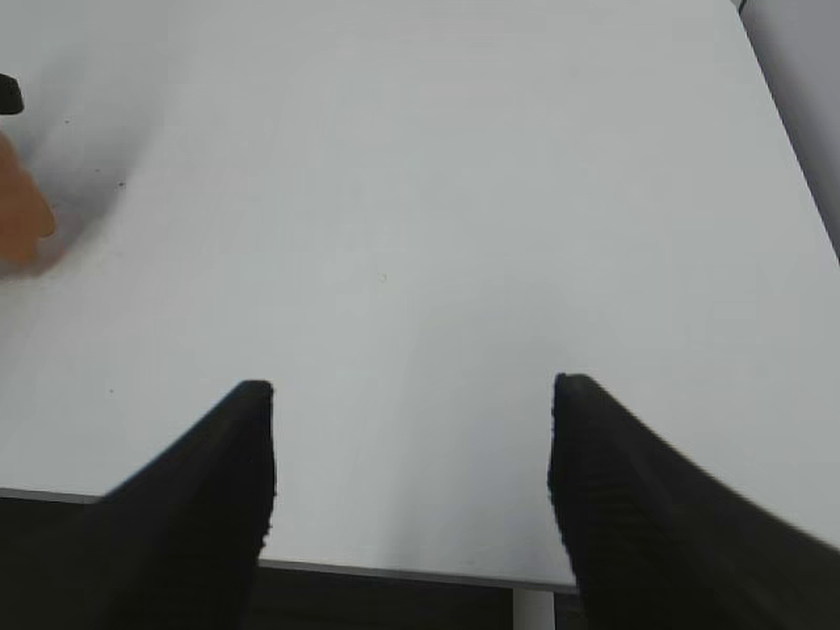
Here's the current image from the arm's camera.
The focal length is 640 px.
[request] how far ahead along the gripper direction is the bottle @ (x=21, y=211)
[reply] 28.1 centimetres
[request] distance left right from fingers to the bottle @ (x=21, y=211)?
[reply] 23.2 centimetres to the left
